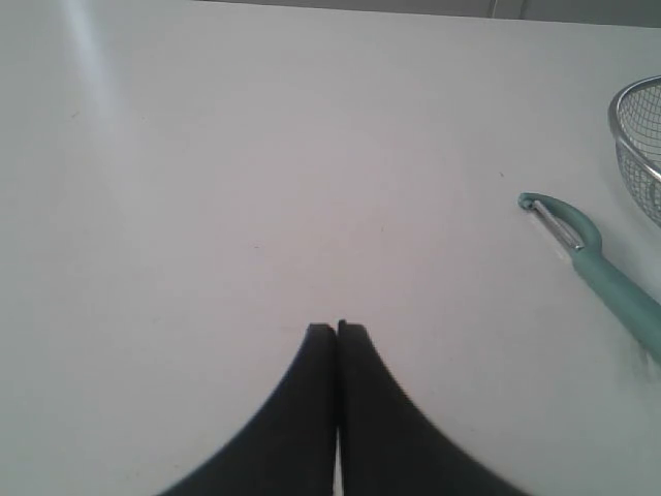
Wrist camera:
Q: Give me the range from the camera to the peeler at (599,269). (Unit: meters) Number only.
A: 0.312
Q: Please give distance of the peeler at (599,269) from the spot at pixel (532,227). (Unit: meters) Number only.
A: 0.058
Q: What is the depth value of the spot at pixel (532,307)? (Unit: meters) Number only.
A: 0.304
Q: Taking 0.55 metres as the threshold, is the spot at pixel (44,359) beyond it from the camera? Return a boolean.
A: false
